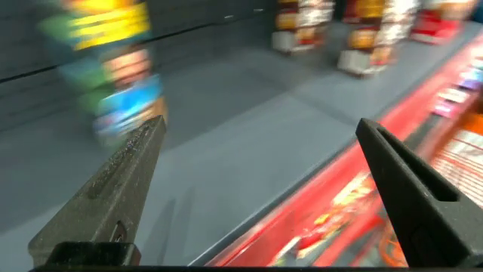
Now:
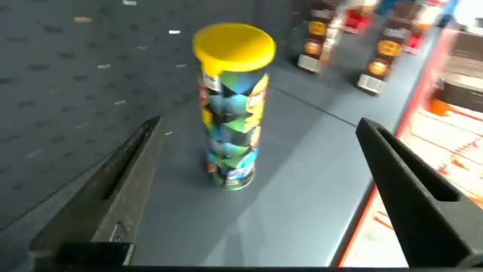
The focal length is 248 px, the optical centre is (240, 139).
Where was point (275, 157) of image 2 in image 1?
[195, 124]
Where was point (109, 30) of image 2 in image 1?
out of view
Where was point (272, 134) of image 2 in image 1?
[207, 104]
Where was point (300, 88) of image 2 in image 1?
[269, 67]
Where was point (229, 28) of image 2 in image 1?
out of view
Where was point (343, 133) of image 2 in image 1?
[303, 111]
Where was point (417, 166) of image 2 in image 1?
on the gripper
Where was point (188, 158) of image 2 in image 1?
hidden
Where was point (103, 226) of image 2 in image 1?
on the gripper
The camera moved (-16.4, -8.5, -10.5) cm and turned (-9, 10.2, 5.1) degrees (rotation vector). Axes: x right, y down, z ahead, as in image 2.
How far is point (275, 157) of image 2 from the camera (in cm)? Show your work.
Same point in image 1: (195, 124)
Lens distortion: small
With the camera's turn undone = (195, 124) rotated by (9, -10.2, -5.1) degrees = (143, 89)
Parallax in x = 143 - 275 = -132 px
Pixels from centre = 143 - 240 = -97 px
Depth = (focal length · move right - pixels from centre · move ahead) / parallax = (248 · (-16.4) - (-97) · (-10.5)) / (-132) = (-4067.2 - 1018.5) / (-132) = -5085.7 / (-132) = 38.5 cm
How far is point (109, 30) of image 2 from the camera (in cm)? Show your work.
Same point in image 1: out of view, so can't triangulate
Depth by eye ≈ 25.3 cm
